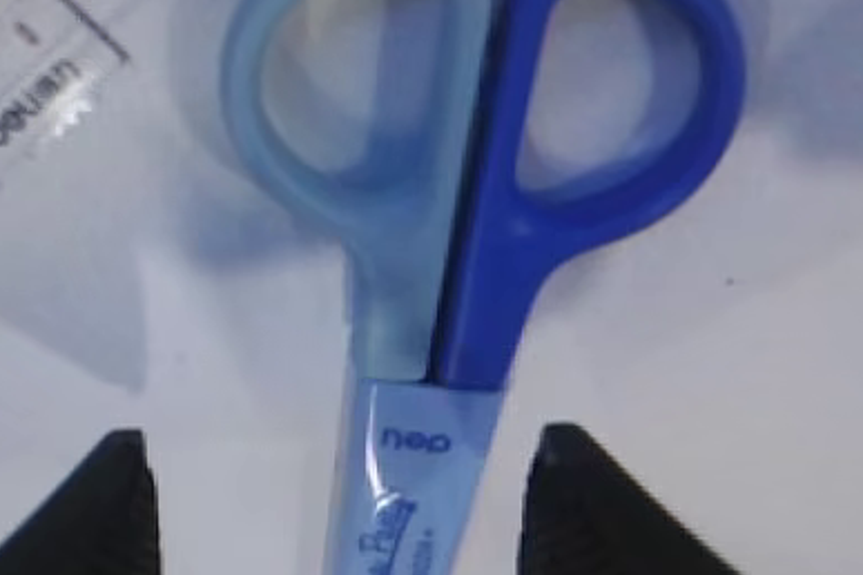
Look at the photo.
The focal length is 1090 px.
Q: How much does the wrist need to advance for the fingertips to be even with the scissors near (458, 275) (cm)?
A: 1.0 centimetres
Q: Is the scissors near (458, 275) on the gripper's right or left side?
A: right
